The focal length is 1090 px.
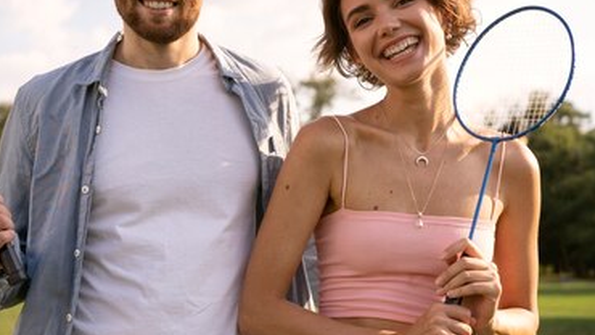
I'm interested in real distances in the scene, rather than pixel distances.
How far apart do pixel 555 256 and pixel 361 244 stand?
64269mm

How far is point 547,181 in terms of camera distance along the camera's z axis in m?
65.5

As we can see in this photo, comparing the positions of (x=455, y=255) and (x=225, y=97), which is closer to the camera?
(x=455, y=255)

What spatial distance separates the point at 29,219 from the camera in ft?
12.0

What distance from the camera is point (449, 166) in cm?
343

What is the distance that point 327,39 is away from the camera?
12.0 ft

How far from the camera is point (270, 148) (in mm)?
3778

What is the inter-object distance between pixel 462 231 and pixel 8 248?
139 centimetres

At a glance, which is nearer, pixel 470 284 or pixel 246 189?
pixel 470 284

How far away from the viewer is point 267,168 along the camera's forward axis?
3707mm

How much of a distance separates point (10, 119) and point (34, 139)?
138mm

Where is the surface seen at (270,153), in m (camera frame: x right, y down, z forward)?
(-0.09, -0.05, 3.75)

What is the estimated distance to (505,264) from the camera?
3502 mm

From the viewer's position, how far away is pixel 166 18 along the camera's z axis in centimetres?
361

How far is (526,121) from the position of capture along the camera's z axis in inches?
140

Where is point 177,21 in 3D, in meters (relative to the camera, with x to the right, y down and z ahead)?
(-0.40, -0.49, 3.63)

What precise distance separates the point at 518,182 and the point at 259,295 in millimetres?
899

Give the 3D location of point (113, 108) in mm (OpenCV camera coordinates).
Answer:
(-630, -201, 3711)

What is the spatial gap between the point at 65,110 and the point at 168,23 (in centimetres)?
47

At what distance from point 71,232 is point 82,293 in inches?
8.0
